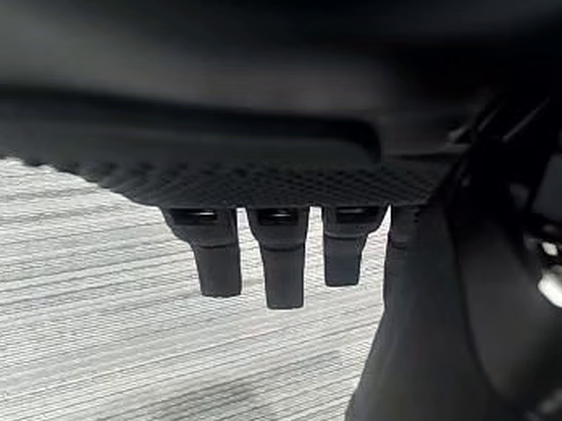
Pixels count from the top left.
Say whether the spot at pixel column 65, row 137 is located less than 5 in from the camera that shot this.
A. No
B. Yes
B
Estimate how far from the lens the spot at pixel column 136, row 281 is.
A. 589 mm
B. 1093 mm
A
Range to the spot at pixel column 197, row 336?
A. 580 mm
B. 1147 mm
A
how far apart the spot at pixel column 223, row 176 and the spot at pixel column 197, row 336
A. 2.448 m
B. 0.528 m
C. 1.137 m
B
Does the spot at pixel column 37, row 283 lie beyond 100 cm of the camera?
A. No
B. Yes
A
